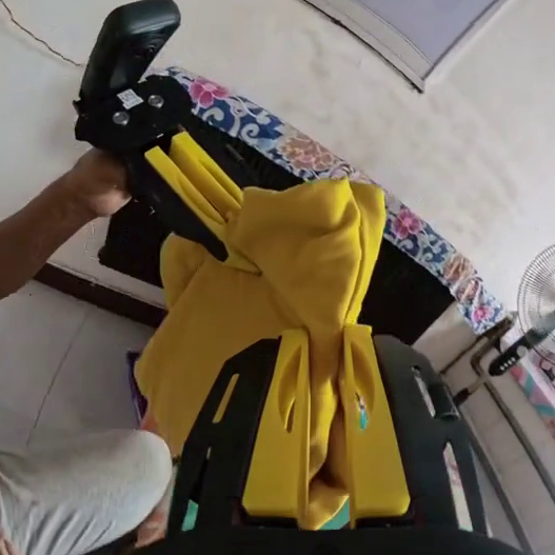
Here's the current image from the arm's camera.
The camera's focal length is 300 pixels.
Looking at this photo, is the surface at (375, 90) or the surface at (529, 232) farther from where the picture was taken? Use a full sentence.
Checking the surface at (375, 90) against the surface at (529, 232), the farther from the camera turns out to be the surface at (529, 232).
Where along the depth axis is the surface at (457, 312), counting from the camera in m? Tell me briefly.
The surface at (457, 312) is at a depth of 1.396m.
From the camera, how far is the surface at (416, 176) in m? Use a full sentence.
The z-distance from the camera to the surface at (416, 176) is 1.104m.
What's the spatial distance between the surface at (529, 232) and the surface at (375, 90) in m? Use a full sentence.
The distance from the surface at (529, 232) to the surface at (375, 90) is 1.102m.
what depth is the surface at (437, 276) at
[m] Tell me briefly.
The surface at (437, 276) appears at a camera distance of 1.197m.
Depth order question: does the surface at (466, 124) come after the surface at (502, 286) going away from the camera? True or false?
False
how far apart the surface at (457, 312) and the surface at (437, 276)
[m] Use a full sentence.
A straight line from the surface at (457, 312) to the surface at (437, 276) would be 0.376m long.
